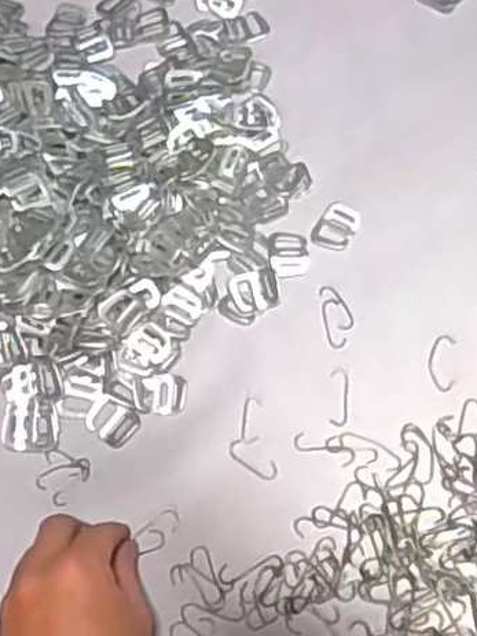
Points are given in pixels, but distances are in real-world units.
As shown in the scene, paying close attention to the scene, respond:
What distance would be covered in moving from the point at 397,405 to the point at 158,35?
0.339 meters

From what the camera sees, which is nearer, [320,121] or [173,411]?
[173,411]

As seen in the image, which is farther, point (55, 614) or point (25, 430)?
point (25, 430)

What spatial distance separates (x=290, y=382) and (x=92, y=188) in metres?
0.183

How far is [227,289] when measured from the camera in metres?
0.528

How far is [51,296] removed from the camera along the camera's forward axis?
49.9cm

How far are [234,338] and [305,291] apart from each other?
0.057 m

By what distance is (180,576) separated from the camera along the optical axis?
460 mm

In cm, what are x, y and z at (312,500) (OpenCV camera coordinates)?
(4.4, 10.9, 47.3)

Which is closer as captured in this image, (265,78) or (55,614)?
(55,614)

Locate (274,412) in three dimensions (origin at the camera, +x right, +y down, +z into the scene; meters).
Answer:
(0.022, 0.059, 0.496)

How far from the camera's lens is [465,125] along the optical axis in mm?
570

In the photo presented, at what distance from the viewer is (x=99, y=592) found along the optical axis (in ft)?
1.246

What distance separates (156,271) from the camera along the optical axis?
52.2 cm

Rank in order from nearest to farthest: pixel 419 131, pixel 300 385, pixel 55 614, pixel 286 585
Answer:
pixel 55 614
pixel 286 585
pixel 300 385
pixel 419 131

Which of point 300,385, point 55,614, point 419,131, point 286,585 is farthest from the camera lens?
point 419,131

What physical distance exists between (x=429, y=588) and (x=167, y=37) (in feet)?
1.431

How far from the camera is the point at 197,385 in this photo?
50.4 centimetres

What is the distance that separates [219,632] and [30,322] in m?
0.220

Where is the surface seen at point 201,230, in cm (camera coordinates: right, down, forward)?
(-2.5, -5.9, 53.7)

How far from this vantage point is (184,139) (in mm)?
561

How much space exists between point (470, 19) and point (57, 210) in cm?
34.5

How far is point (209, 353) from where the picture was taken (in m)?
0.512
